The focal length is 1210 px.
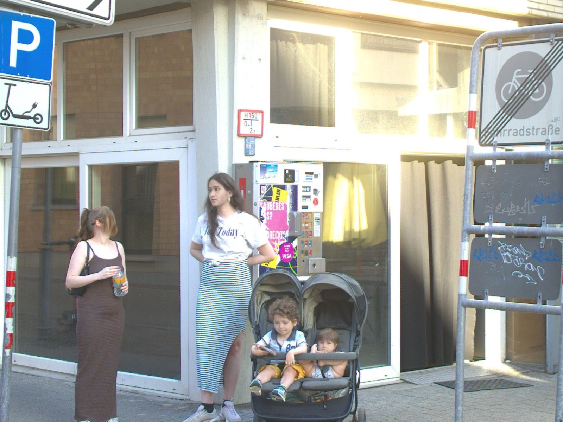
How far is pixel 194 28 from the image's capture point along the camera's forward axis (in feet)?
31.2

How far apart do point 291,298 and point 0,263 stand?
14.0ft

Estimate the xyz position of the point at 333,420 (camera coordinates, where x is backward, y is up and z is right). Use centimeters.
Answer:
(-739, -127, 32)

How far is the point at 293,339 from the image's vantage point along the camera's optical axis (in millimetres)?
7512

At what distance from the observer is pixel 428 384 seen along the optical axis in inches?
408

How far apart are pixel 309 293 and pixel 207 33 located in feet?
7.54

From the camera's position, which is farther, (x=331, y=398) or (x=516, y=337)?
(x=516, y=337)

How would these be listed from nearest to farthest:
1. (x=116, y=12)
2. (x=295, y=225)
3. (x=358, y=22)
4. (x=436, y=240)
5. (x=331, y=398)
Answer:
(x=331, y=398)
(x=116, y=12)
(x=295, y=225)
(x=358, y=22)
(x=436, y=240)

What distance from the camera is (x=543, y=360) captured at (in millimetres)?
11139

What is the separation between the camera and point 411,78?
92.5 ft

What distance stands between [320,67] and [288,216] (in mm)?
17804

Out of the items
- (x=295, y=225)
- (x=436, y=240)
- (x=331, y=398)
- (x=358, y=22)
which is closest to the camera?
(x=331, y=398)

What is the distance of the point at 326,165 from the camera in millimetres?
9644

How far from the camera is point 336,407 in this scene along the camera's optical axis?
7.40 meters

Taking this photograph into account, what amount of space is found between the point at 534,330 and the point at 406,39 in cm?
298

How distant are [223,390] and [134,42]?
3211 millimetres

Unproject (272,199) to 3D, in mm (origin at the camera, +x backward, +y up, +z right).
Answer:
(-8745, 80, -69)

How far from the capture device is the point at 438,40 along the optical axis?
10644mm

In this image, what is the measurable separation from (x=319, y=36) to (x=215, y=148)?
1389mm

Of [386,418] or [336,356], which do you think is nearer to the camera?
[336,356]

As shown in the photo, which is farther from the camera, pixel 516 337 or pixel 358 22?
pixel 516 337

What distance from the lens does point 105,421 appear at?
8.23 meters

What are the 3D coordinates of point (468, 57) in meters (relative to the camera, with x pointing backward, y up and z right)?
(-11.56, 1.46, 1.79)
